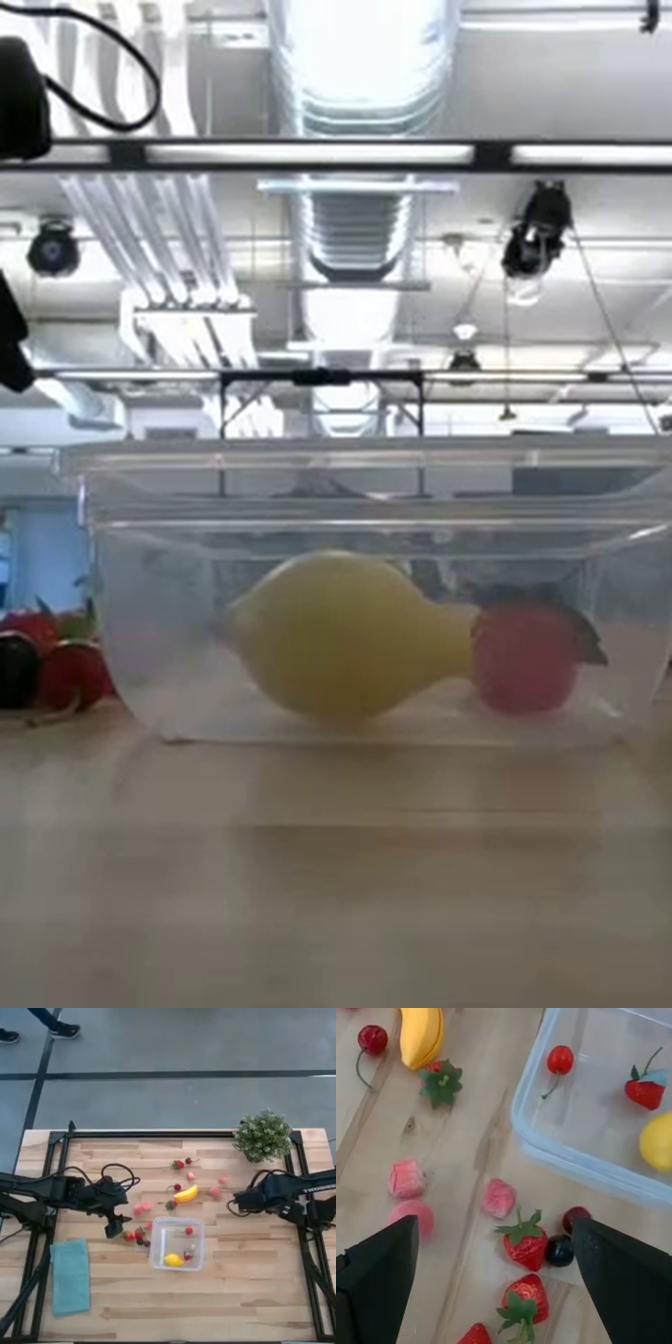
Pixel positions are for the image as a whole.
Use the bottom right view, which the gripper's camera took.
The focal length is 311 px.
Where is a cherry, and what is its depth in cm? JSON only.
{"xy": [559, 1060], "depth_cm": 27.4}
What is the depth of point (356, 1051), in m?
0.28
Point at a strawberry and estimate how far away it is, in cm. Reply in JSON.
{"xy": [646, 1090], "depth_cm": 27.3}
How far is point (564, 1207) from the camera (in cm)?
25.3
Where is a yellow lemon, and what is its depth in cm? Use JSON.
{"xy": [670, 1140], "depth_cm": 23.8}
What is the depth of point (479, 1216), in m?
0.24
